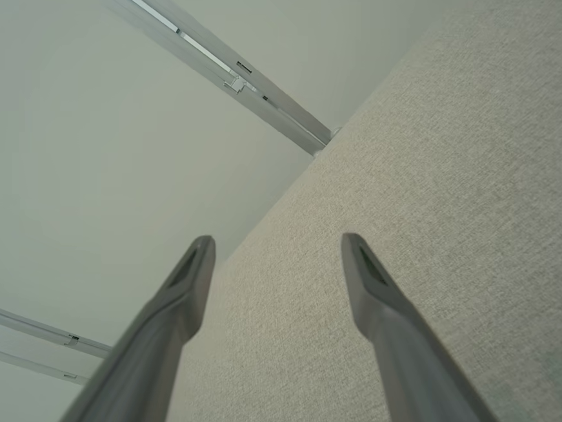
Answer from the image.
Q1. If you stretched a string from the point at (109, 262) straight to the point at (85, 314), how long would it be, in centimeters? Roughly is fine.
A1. About 25 centimeters.

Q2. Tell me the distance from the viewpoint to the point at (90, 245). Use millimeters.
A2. About 848 millimeters.

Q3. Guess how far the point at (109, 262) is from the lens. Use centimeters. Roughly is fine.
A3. About 89 centimeters.

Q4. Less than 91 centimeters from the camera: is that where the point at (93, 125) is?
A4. Yep.

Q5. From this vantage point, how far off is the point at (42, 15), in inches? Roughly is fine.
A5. About 23 inches.

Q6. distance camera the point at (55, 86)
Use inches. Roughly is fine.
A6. About 25 inches.

